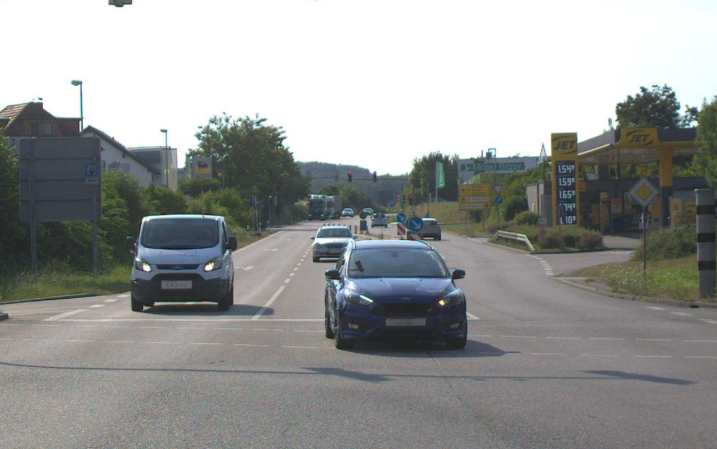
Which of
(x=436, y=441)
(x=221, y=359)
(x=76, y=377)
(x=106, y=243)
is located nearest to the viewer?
(x=436, y=441)

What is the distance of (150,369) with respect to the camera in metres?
21.7

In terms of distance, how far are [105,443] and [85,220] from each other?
53.5m

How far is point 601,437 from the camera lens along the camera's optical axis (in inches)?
586

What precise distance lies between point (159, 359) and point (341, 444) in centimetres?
948

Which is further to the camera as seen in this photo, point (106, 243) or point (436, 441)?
point (106, 243)

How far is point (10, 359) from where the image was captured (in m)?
23.7

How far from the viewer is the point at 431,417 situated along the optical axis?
647 inches

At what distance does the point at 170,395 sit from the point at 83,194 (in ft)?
131

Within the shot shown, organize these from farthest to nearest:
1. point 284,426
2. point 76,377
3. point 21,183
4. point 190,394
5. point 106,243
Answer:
point 106,243 → point 21,183 → point 76,377 → point 190,394 → point 284,426

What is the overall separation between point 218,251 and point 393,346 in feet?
39.9

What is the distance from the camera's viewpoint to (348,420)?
53.1 feet

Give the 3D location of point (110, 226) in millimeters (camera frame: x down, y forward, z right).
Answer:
(61, 66712, -8693)

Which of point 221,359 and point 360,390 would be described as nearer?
point 360,390

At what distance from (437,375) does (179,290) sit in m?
17.2

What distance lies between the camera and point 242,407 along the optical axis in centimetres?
1720

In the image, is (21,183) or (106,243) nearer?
(21,183)

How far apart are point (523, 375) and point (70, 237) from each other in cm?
4560

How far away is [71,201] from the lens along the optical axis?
190 feet

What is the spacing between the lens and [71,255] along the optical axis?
214ft

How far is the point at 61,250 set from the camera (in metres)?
64.9

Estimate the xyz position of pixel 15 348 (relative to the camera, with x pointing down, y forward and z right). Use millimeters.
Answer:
(1676, 26043, -4706)

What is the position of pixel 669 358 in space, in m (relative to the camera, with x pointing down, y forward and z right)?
(1.66, 23.73, 3.87)
